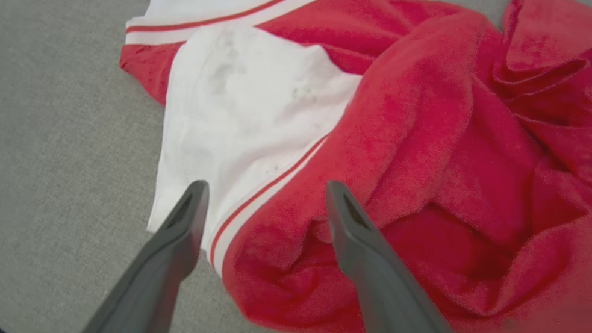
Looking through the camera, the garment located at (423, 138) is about 13.4 centimeters away.
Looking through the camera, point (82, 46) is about 19.7 centimeters away.
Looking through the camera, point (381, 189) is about 13.3 centimeters away.
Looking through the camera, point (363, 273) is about 7.8 centimeters away.
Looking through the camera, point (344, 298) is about 12.8 centimeters away.
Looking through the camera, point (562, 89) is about 14.5 centimeters away.
